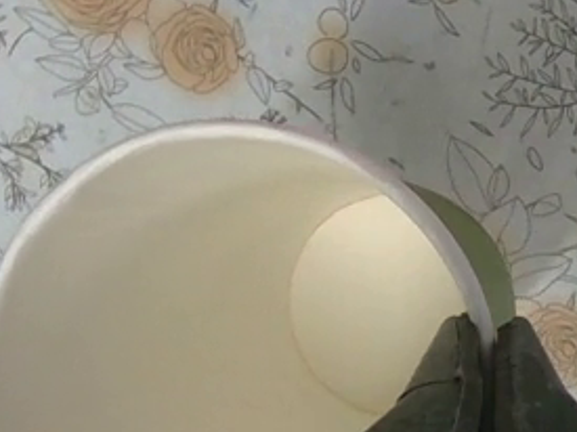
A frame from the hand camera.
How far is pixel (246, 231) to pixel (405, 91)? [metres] 0.101
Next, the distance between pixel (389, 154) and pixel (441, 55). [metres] 0.034
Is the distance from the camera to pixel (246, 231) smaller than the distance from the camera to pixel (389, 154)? Yes
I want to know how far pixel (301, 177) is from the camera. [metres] 0.184
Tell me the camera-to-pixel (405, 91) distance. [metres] 0.279
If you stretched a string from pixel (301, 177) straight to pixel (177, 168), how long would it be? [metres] 0.032
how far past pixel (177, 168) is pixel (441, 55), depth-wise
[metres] 0.113
